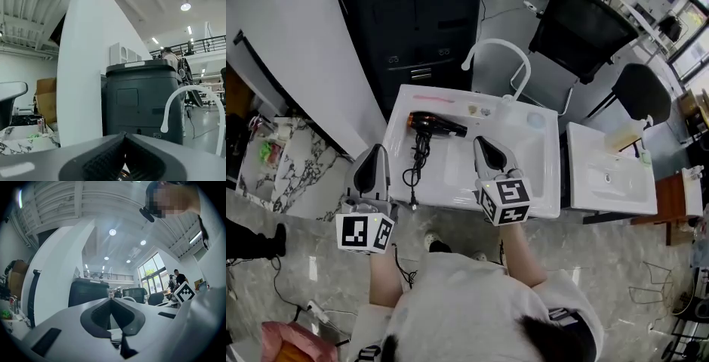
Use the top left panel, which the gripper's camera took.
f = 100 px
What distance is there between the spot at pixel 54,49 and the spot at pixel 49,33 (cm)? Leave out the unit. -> 105.2
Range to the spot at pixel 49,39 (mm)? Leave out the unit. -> 2490
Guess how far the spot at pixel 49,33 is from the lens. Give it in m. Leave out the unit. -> 2.195
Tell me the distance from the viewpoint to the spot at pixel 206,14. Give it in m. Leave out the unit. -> 3.192
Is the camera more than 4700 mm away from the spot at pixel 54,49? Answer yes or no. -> No
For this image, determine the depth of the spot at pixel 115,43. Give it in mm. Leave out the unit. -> 2196
